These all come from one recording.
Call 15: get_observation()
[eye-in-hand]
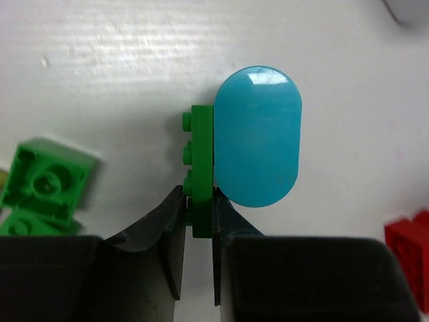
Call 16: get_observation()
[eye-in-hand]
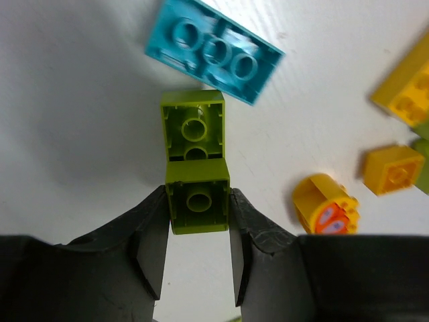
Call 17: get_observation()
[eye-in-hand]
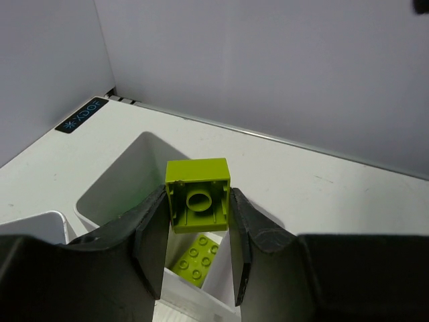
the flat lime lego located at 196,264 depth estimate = 26.5 cm.
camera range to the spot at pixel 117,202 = 22.5 cm.
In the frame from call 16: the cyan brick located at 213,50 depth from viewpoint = 13.2 cm.
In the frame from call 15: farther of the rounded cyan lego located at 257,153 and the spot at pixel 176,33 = The spot at pixel 176,33.
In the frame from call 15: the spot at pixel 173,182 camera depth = 15.9 cm.
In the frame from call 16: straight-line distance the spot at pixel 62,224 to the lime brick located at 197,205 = 11.9 cm.
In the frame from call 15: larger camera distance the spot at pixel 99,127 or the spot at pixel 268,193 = The spot at pixel 99,127.
